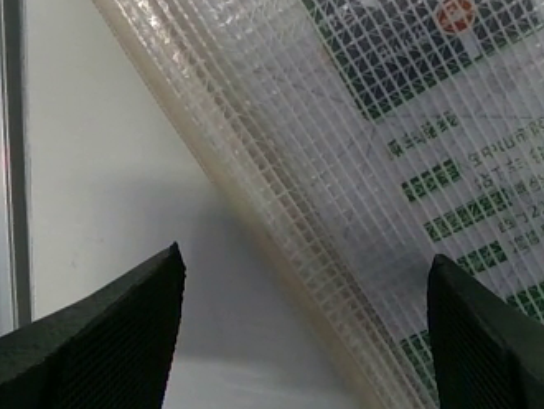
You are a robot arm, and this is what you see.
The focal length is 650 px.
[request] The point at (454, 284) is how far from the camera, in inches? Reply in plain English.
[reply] Looking through the camera, the point at (454, 284) is about 4.8 in away.
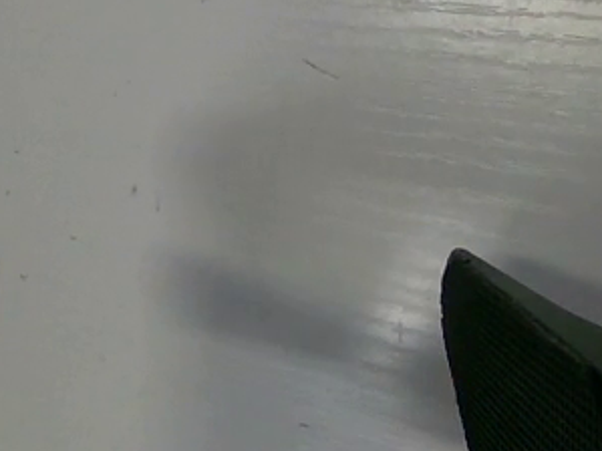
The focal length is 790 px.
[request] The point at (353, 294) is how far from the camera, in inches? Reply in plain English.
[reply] Looking through the camera, the point at (353, 294) is about 6.8 in away.
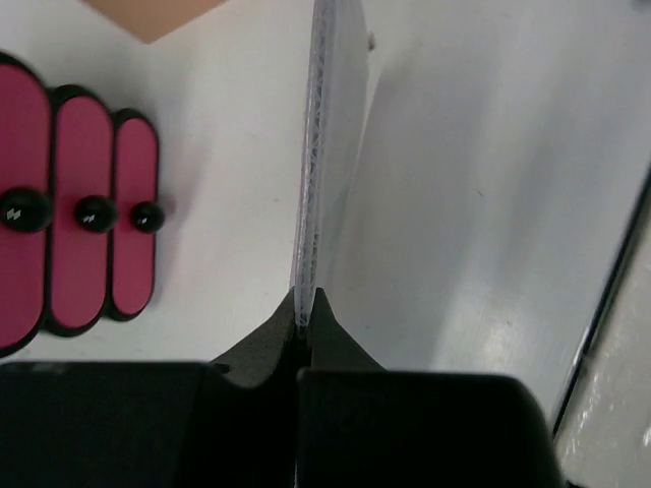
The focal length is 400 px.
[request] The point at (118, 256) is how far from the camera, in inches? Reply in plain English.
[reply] Looking through the camera, the point at (118, 256) is about 13.6 in away.
